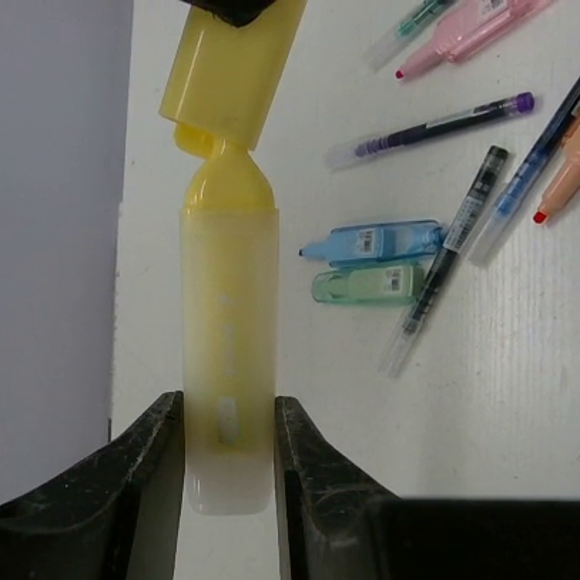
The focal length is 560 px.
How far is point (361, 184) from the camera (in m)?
0.37
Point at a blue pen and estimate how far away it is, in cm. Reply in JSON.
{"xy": [520, 185], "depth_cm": 28.3}
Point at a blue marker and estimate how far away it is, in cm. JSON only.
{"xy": [374, 242], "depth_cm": 34.8}
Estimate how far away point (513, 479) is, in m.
0.29
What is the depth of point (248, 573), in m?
0.45
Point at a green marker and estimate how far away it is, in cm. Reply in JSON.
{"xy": [381, 285], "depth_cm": 34.2}
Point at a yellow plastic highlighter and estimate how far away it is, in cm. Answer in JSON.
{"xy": [225, 74], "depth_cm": 12.3}
